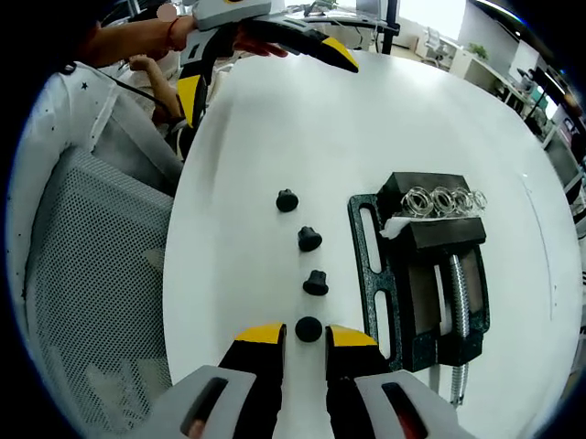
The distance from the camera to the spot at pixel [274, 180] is 18 cm.
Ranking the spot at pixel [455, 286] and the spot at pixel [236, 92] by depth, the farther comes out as the spot at pixel [236, 92].
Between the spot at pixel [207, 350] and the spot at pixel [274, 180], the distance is 17 cm.
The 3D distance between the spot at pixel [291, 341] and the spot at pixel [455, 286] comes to 13 cm.
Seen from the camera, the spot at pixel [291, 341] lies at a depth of 13 cm.
